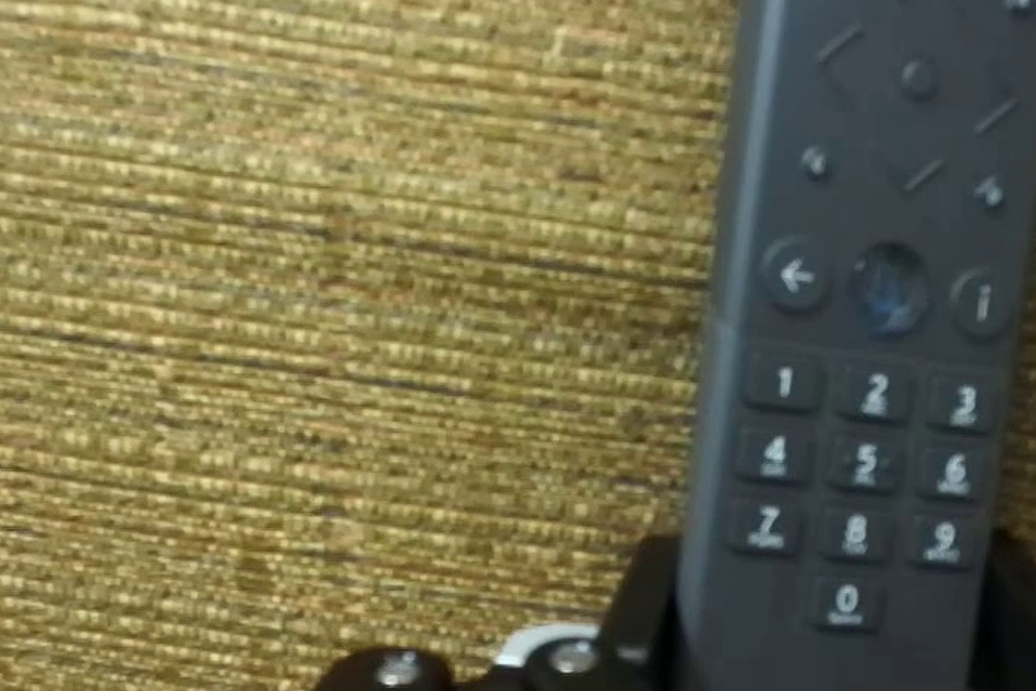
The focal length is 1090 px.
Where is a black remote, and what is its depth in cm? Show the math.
Location: (898, 37)
Edge pixels: (706, 332), (1012, 368)
Size in pixels = √((1012 − 706)² + (368 − 332)²) = 308 px
Physical size ≈ 4.1 cm
Distance = focal length × physical size ÷ size in pixels = 1090 × 4.1 ÷ 308 = 14.5 cm
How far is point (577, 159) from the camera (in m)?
0.160
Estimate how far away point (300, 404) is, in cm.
16.6
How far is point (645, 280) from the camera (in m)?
0.161
